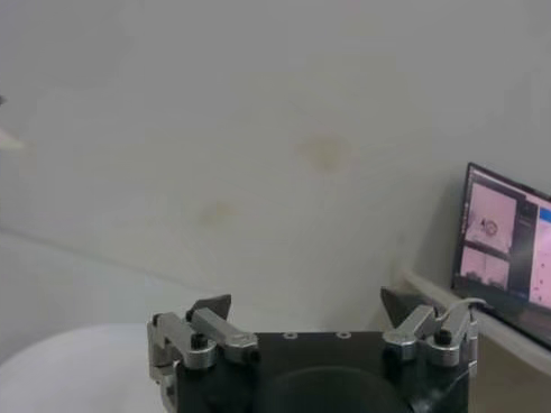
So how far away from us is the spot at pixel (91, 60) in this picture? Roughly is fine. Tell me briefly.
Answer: It's about 24 inches away.
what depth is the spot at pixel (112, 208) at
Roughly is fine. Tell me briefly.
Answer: Approximately 25 inches.
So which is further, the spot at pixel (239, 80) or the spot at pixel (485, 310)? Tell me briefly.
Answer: The spot at pixel (239, 80) lies farther out.
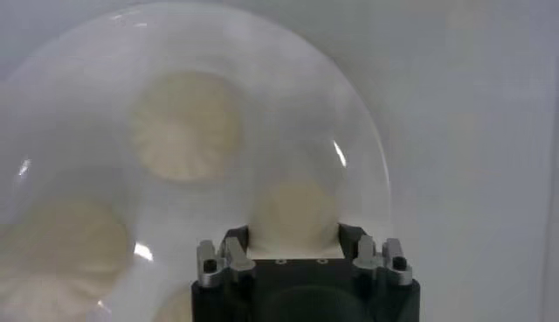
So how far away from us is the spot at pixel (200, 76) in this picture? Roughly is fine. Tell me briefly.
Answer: It's about 9 inches away.
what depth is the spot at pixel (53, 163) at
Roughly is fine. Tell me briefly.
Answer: Approximately 8 inches.
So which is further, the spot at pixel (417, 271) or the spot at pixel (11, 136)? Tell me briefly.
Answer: The spot at pixel (417, 271) lies farther out.
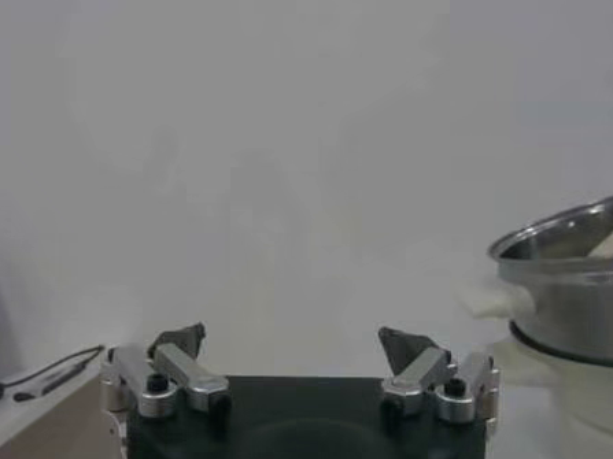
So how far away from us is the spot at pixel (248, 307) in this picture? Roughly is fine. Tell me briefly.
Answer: It's about 27 inches away.
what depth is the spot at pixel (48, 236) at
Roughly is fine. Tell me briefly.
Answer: Approximately 28 inches.
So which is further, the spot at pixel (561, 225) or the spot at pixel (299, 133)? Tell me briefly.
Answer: The spot at pixel (299, 133) lies farther out.
